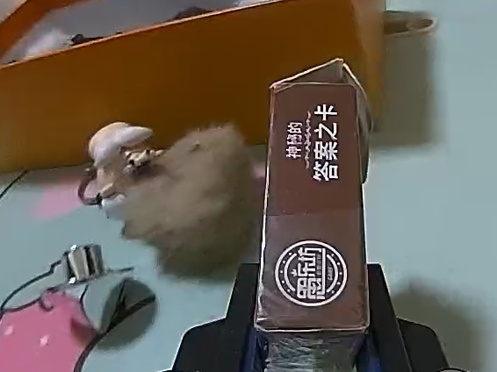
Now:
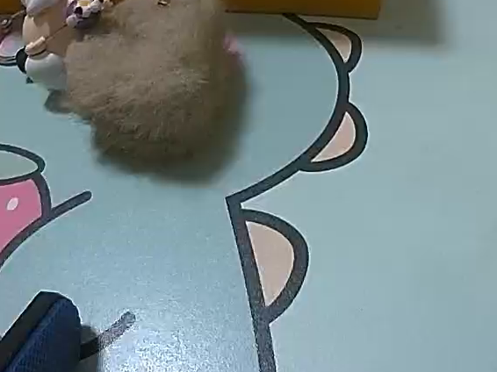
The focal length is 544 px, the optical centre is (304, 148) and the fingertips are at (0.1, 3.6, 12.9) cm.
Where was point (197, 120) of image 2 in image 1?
[226, 235]
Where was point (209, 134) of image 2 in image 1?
[242, 243]
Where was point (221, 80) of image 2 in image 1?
[249, 200]
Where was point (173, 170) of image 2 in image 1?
[215, 274]
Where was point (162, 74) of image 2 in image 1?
[194, 204]
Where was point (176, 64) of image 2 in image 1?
[203, 196]
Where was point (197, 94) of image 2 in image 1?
[221, 216]
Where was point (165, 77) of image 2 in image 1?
[196, 206]
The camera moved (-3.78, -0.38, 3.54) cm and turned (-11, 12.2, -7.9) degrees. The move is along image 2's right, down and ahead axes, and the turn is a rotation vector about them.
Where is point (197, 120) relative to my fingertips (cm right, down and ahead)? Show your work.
Match in image 1: (226, 235)
Lens distortion: small
Corrected for the turn = (226, 235) rotated by (11, -12.2, 7.9) degrees = (99, 111)
Disparity in x = 99 - 197 = -98 px
Pixels from centre = 99 - 304 = -205 px
Depth = (focal length · move right - pixels from centre · move ahead) / disparity = (544 · (-3.78) - (-205) · 3.54) / (-98) = (-2056.32 - (-725.7)) / (-98) = -1330.62 / (-98) = 13.6 cm
Right of the camera = (x - centre x) · depth / focal length = (197 - 304) · 13.6 / 544 = -2.7 cm
Down from the camera = (y - centre y) · depth / focal length = (120 - 148) · 13.6 / 544 = -0.7 cm
Offset = (right, down, depth) - fingertips = (-2.7, -0.7, 13.6) - (0.1, 3.6, 12.9) = (-2.8, -4.3, 0.7) cm
Between the fingers? no
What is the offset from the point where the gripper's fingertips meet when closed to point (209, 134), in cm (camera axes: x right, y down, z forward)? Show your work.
Match in image 1: (242, 243)
Lens distortion: small
Corrected for the turn = (242, 243) rotated by (11, -12.2, 7.9) degrees = (116, 122)
Disparity in x = 116 - 209 = -93 px
Pixels from centre = 116 - 304 = -188 px
Depth = (focal length · move right - pixels from centre · move ahead) / disparity = (544 · (-3.78) - (-188) · 3.54) / (-93) = (-2056.32 - (-665.52)) / (-93) = -1390.8 / (-93) = 15.0 cm
Right of the camera = (x - centre x) · depth / focal length = (209 - 304) · 15.0 / 544 = -2.6 cm
Down from the camera = (y - centre y) · depth / focal length = (134 - 148) · 15.0 / 544 = -0.4 cm
Offset = (right, down, depth) - fingertips = (-2.6, -0.4, 15.0) - (0.1, 3.6, 12.9) = (-2.7, -4.0, 2.1) cm
Between the fingers? no
